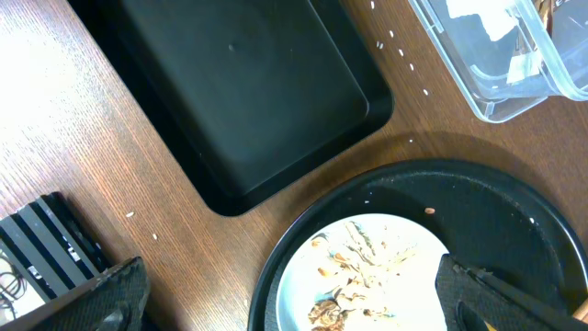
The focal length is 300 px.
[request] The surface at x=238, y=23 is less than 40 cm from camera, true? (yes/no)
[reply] yes
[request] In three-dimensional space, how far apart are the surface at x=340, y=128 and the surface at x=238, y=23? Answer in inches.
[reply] The segment joining the surface at x=340, y=128 and the surface at x=238, y=23 has a length of 5.5 in.
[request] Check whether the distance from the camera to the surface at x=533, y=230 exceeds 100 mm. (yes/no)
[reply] yes
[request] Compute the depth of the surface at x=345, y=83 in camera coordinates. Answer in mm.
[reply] Looking through the camera, the surface at x=345, y=83 is about 291 mm away.
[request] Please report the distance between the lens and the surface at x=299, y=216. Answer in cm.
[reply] The surface at x=299, y=216 appears at a camera distance of 28.9 cm.
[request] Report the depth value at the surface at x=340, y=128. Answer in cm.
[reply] The surface at x=340, y=128 is at a depth of 29.5 cm.
